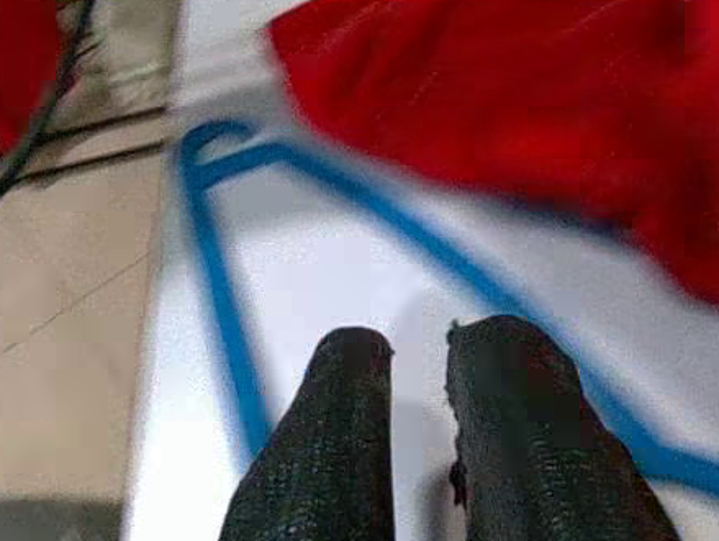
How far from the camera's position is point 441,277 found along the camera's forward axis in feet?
0.499

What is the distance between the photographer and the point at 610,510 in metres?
0.057

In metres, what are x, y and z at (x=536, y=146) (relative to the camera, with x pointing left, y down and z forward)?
(-0.039, -0.027, 0.145)

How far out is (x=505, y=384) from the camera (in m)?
0.076

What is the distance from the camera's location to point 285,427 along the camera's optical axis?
0.074 metres

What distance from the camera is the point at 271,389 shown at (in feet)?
0.464

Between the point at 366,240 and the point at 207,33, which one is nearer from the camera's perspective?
the point at 366,240

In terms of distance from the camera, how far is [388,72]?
0.591ft

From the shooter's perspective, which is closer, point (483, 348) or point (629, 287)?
point (483, 348)

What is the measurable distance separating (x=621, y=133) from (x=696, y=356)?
47mm

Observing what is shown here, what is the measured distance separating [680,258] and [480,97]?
0.203 feet

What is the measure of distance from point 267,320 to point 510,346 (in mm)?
83

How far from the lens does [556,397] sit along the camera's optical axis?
7.1 centimetres

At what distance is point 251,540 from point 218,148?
0.524 feet

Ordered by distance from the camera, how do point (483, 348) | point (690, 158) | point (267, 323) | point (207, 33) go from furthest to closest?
point (207, 33) > point (267, 323) > point (690, 158) > point (483, 348)

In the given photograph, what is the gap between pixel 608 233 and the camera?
14.9cm

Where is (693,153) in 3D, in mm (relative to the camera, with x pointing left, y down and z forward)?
(-62, -22, 120)

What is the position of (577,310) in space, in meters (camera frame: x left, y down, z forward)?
(-0.046, 0.009, 0.138)

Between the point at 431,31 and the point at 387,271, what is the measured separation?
75mm

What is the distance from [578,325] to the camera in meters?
0.135

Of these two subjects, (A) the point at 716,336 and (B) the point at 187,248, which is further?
(B) the point at 187,248

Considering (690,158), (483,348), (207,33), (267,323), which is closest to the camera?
(483,348)
